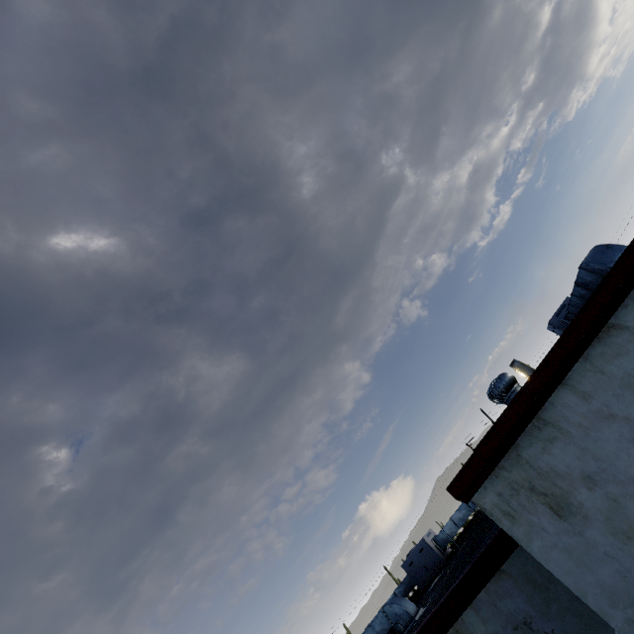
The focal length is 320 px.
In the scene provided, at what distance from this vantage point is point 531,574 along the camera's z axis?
452cm

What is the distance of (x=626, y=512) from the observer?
3033mm

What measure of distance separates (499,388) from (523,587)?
9.33 feet

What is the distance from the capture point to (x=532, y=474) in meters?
3.49

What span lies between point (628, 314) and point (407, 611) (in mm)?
8830

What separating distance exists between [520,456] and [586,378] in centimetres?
110

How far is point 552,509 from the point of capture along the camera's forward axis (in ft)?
10.9

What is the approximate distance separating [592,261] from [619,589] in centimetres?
485

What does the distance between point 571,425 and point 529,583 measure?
2889 millimetres

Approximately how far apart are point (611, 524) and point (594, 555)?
1.14 ft

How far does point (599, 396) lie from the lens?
3.30m

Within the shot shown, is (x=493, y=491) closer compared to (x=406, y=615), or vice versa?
(x=493, y=491)

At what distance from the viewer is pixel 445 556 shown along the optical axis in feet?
35.9

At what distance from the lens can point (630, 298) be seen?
3318 mm

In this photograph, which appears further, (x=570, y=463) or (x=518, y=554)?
(x=518, y=554)

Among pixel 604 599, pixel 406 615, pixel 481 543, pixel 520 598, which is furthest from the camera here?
pixel 406 615

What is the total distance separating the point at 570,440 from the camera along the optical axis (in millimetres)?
3365

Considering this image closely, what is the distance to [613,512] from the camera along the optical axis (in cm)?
308

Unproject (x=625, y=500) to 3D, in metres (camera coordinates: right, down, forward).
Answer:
(2.97, 1.77, 3.05)

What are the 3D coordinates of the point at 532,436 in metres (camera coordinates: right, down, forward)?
(2.41, 1.34, 3.55)

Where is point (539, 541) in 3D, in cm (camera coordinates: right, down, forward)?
(235, 237, 334)

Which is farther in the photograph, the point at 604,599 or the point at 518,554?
the point at 518,554

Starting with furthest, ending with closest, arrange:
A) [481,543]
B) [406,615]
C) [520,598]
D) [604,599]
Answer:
[406,615], [481,543], [520,598], [604,599]
